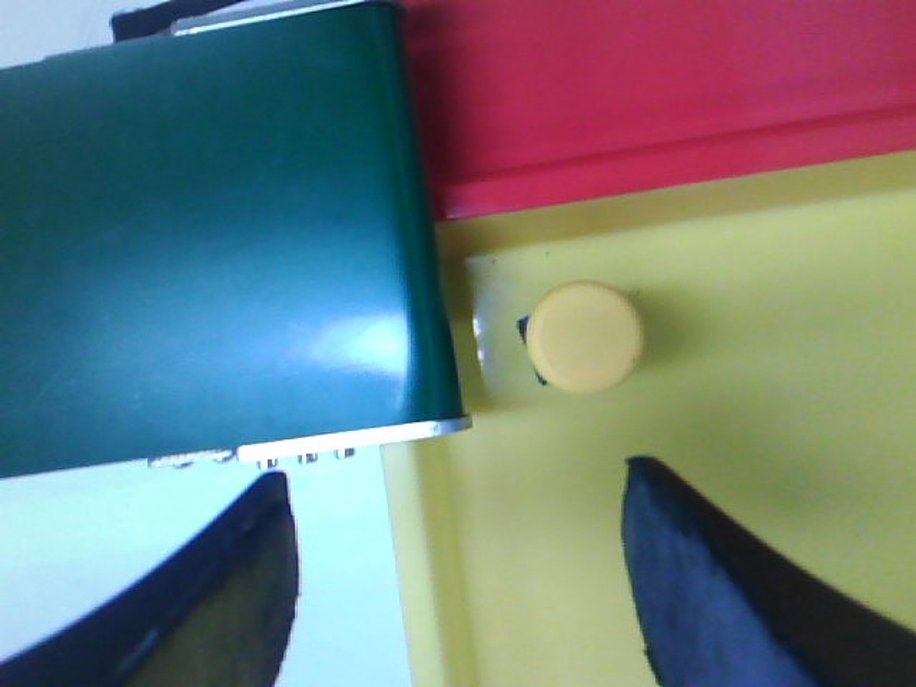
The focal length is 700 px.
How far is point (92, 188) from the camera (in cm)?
25.2
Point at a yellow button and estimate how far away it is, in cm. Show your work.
Location: (583, 335)
Edges: (527, 337), (641, 337)
Size in the image = 641 - 527 = 114 px
Actual size ≈ 3.7 cm
Depth = focal length × actual size / size in the image = 700 × 3.7 / 114 = 22.7 cm
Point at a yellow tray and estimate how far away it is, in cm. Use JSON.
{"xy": [770, 282], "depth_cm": 29.8}
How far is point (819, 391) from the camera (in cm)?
29.6
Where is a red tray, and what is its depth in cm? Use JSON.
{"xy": [551, 100], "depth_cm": 30.7}
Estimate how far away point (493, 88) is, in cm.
30.9
